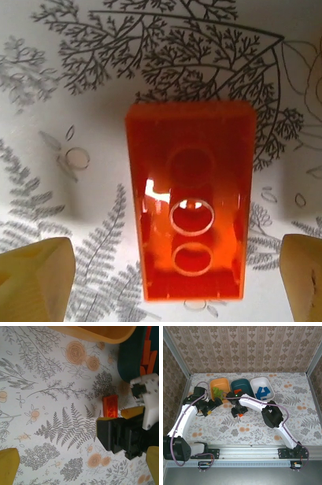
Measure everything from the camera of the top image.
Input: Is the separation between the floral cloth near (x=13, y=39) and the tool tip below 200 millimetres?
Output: yes
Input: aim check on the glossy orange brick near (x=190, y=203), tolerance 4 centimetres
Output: yes
